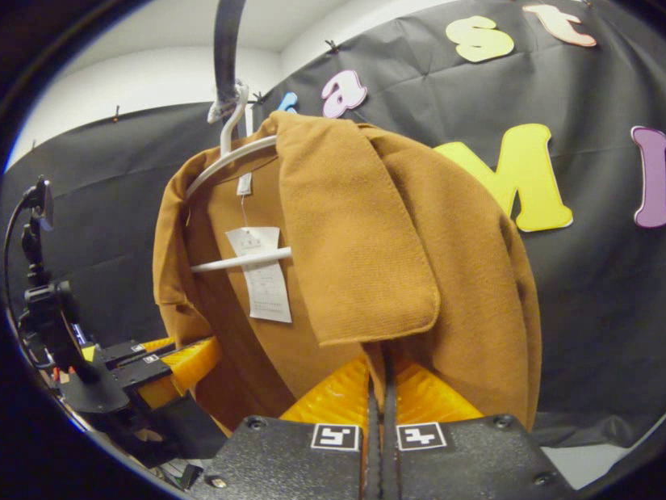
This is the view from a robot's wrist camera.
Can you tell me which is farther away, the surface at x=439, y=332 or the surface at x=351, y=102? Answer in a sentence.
That would be the surface at x=351, y=102.
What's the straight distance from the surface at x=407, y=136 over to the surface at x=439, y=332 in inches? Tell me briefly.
Looks like 29.0 in.
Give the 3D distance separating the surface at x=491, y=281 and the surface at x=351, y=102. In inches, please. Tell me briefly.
37.2 in or so.
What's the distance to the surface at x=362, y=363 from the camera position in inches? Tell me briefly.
Estimated at 4.8 in.
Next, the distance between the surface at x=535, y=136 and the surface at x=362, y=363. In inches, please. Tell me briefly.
Roughly 26.3 in in a straight line.
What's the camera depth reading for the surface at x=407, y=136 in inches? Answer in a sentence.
I'd say 26.7 in.
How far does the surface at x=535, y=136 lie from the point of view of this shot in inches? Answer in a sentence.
The surface at x=535, y=136 sits about 16.5 in away.
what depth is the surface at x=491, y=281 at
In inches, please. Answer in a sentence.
It's roughly 3.8 in from the lens.
